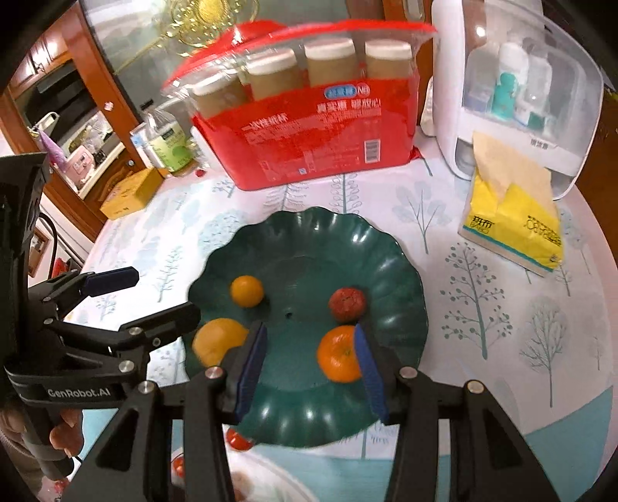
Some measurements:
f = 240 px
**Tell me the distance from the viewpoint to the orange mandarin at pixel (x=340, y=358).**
165 mm

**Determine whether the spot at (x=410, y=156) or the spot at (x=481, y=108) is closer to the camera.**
The spot at (x=481, y=108)

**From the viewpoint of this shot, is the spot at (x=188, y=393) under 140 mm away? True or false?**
True

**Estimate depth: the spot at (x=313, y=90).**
201 mm

